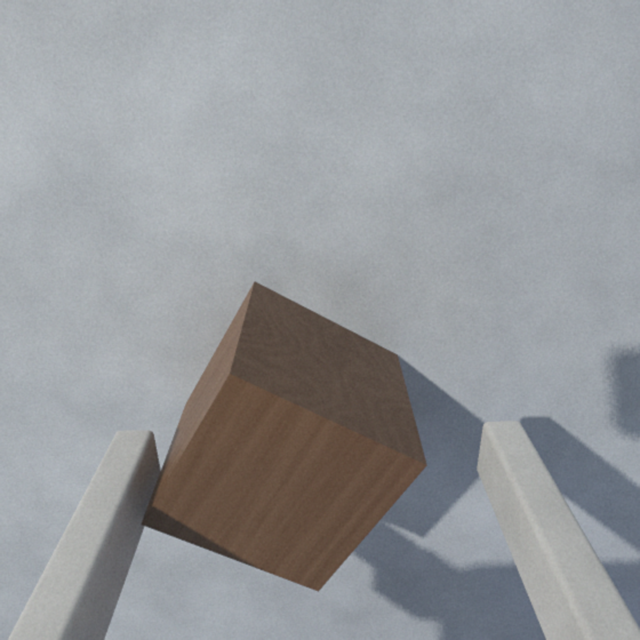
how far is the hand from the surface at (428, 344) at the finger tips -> 54 millimeters
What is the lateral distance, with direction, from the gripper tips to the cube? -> 8 millimeters to the left
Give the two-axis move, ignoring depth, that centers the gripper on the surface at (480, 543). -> 71 millimeters to the right, then 78 millimeters down
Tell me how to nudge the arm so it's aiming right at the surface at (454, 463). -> 54 millimeters to the right, then 33 millimeters down
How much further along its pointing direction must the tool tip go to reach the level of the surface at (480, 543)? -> 32 millimeters
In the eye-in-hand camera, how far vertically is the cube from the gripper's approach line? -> 24 millimeters up
